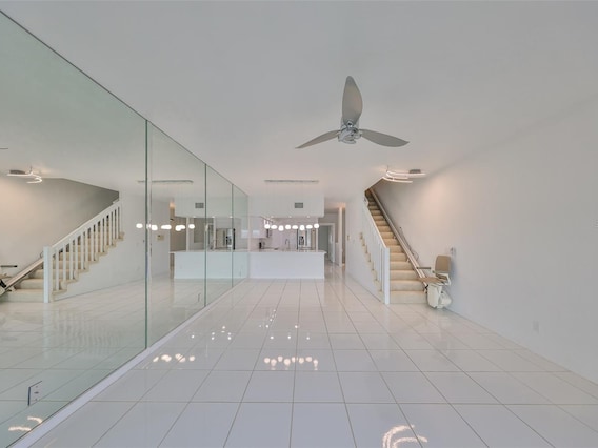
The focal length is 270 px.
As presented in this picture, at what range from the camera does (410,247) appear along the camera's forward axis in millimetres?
7284

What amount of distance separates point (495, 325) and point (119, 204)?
5707mm

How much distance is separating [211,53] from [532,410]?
157 inches

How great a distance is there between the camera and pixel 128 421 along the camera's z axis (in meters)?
2.13

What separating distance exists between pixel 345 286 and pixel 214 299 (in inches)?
152

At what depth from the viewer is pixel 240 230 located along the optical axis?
9.14 m

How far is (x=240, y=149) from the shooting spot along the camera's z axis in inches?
174

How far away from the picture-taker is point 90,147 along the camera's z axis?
329 cm

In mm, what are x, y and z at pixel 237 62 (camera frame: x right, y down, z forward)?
(-511, -1333, 2187)

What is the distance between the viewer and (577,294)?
2.99 metres

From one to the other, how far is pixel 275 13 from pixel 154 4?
0.75 metres

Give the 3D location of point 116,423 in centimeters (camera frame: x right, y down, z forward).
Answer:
(-147, 160, 211)

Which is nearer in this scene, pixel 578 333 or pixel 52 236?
pixel 52 236

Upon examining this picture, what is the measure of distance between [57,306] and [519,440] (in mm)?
4143

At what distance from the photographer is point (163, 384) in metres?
2.67

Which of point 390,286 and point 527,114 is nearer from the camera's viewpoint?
point 527,114

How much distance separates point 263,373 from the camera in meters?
2.87

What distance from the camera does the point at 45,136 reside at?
8.96ft

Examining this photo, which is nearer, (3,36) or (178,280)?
(3,36)

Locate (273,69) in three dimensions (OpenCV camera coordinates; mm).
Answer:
(-225, -1324, 2282)

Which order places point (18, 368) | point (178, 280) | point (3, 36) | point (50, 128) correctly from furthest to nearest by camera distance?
1. point (178, 280)
2. point (50, 128)
3. point (18, 368)
4. point (3, 36)

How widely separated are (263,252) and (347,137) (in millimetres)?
7180

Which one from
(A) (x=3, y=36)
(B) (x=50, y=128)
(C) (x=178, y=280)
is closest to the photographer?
(A) (x=3, y=36)
